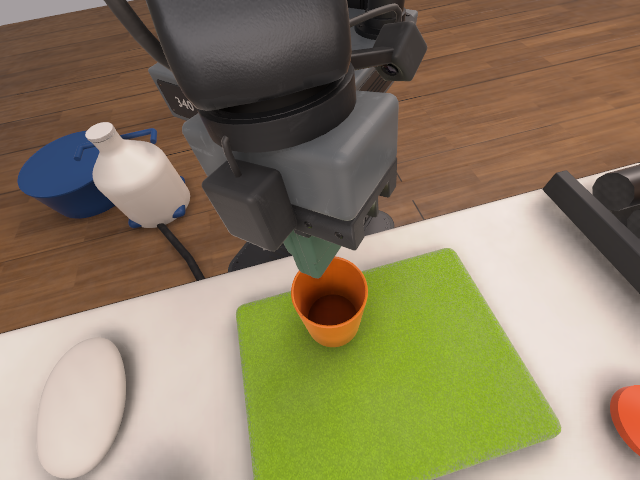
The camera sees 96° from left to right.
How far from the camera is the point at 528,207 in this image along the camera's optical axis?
0.44m

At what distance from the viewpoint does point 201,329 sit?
1.229 ft

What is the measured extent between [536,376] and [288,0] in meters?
0.40

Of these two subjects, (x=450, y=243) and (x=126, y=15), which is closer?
(x=126, y=15)

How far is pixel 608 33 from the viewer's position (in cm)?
211.8

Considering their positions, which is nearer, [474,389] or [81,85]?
[474,389]

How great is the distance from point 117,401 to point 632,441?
511mm

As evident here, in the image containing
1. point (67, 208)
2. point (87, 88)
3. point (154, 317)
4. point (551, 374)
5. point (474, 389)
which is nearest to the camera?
point (474, 389)

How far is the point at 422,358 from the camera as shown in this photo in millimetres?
313

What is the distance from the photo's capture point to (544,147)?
61.29 inches

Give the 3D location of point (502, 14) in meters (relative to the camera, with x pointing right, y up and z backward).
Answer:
(1.507, 1.862, -2.397)

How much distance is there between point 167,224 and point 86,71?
199.9 cm

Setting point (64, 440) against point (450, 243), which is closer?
point (64, 440)

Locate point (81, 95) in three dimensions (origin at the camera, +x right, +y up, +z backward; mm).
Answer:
(-1814, 1099, -2209)

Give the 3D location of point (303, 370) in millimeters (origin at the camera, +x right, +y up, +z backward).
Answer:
(-18, -142, -316)

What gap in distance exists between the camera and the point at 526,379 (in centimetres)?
29.6

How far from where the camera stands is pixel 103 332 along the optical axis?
0.38m

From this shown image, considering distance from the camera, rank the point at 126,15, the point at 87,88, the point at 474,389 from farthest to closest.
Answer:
the point at 87,88 > the point at 474,389 > the point at 126,15

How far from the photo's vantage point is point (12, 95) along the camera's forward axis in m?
2.29

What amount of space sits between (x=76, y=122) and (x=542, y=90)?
3096 mm

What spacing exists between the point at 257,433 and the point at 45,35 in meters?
4.33

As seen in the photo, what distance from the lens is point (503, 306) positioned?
36.1cm

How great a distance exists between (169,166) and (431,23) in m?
2.42
